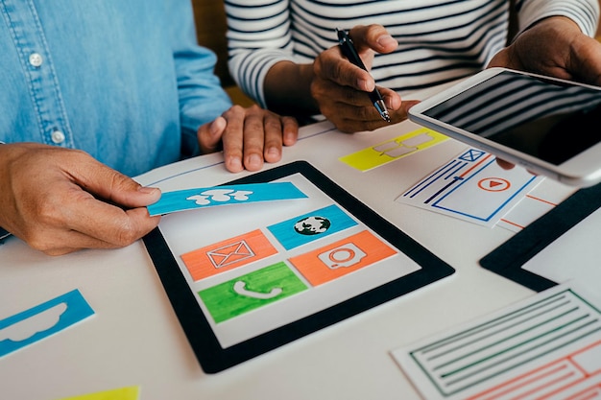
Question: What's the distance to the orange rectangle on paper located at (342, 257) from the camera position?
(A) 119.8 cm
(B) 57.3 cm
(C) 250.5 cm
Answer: (B) 57.3 cm

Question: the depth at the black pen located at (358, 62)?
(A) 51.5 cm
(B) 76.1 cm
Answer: (B) 76.1 cm

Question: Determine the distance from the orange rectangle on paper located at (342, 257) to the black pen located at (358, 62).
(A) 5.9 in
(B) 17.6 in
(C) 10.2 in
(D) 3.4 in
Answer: (C) 10.2 in

